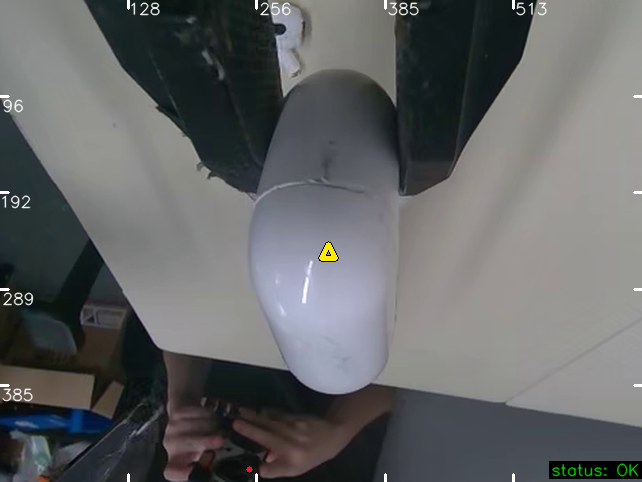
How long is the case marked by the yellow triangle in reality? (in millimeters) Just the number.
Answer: 55
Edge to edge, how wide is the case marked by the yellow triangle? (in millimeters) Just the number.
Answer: 20
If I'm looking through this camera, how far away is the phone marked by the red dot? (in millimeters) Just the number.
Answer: 578
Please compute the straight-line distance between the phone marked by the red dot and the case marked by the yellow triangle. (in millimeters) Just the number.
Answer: 589
